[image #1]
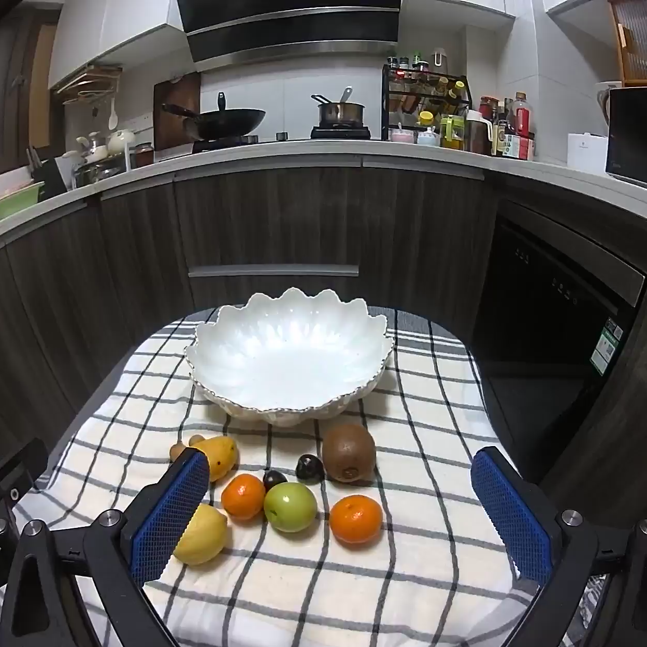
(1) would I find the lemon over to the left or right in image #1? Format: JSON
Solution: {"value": "left"}
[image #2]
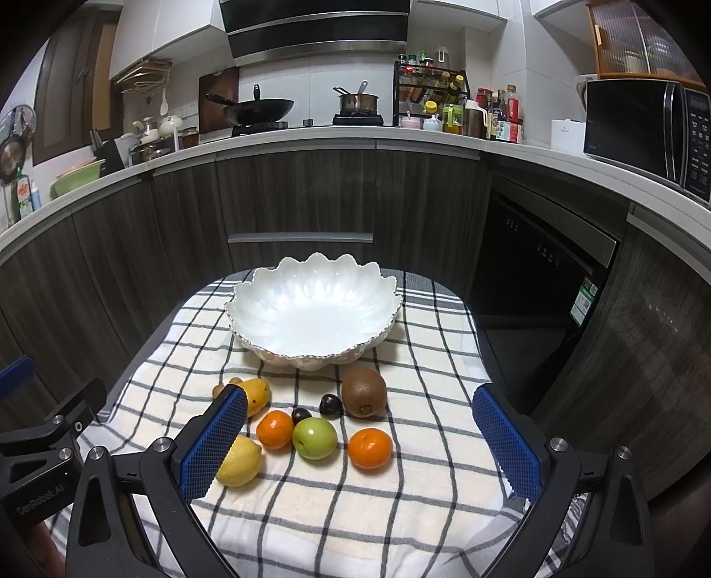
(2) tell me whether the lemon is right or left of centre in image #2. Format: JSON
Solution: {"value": "left"}
